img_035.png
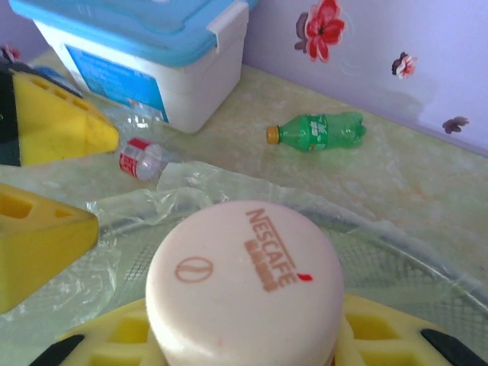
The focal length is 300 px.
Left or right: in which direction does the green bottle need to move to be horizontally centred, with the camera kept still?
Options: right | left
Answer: left
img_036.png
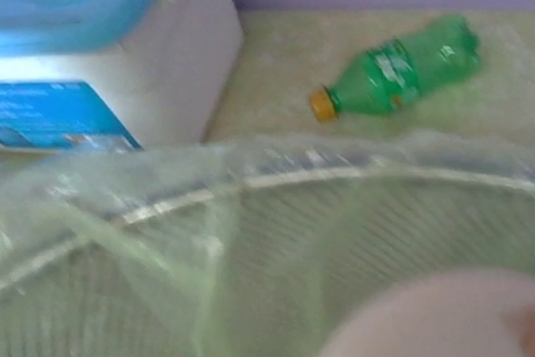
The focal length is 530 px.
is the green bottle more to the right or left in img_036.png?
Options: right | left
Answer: right
